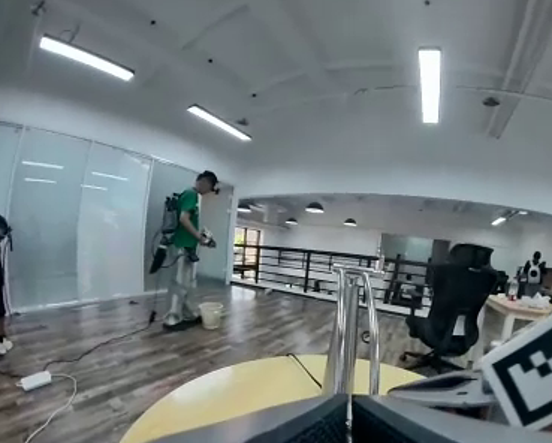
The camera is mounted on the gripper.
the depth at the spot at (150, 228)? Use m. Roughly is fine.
4.1 meters
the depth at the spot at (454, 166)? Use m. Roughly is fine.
3.1 meters
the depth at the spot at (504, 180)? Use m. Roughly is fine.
2.5 meters
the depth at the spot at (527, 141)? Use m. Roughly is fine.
2.4 meters
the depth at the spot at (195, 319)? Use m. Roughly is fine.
2.7 meters
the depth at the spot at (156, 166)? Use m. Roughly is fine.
4.2 meters
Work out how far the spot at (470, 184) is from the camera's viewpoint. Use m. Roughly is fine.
2.9 meters
